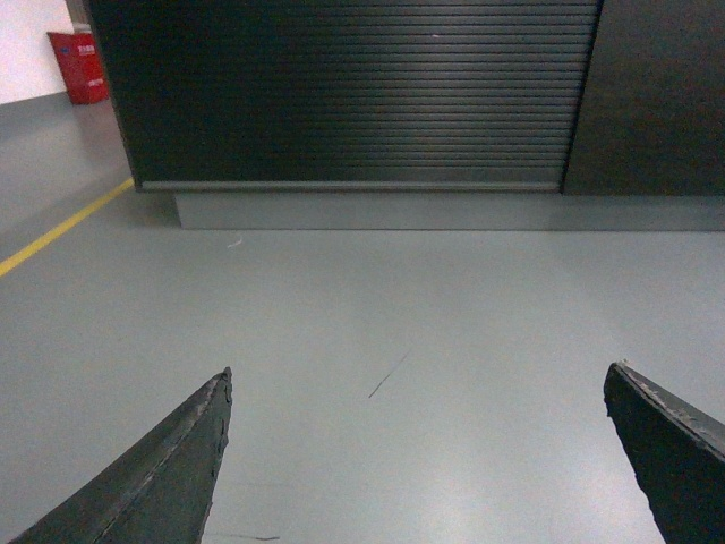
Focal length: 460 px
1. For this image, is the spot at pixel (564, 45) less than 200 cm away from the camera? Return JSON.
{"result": true}
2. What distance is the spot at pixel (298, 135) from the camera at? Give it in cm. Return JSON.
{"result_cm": 131}
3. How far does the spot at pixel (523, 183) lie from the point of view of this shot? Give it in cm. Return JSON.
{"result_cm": 135}
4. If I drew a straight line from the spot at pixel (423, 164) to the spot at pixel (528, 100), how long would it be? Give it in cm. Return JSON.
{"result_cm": 33}
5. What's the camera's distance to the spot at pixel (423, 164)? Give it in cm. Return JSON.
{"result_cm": 133}
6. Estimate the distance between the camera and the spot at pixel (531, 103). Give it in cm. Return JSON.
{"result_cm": 125}
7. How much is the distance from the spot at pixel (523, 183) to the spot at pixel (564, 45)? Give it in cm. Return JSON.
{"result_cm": 37}
